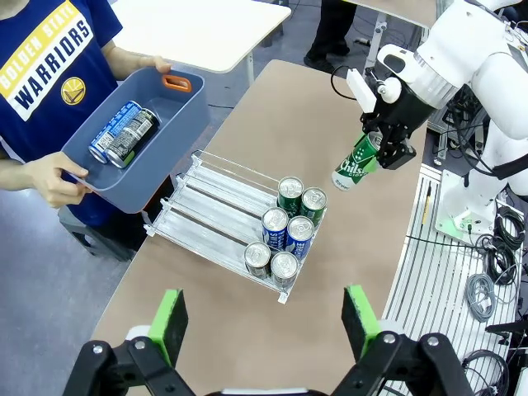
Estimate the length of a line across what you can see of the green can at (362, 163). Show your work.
Actual size ≈ 5.3 cm
Opposite edges: (350, 153), (372, 171)
Apparent size = √((372 − 350)² + (171 − 153)²) = 28 px
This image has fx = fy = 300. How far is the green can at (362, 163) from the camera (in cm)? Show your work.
Distance from the camera = focal length × actual size ÷ apparent size = 300 × 5.3 ÷ 28 = 56.8 cm
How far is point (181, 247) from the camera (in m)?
0.697
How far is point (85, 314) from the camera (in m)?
1.429
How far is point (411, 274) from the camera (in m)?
0.784
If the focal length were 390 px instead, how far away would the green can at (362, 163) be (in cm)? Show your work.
Distance from the camera = focal length × actual size ÷ apparent size = 390 × 5.3 ÷ 28 = 73.8 cm
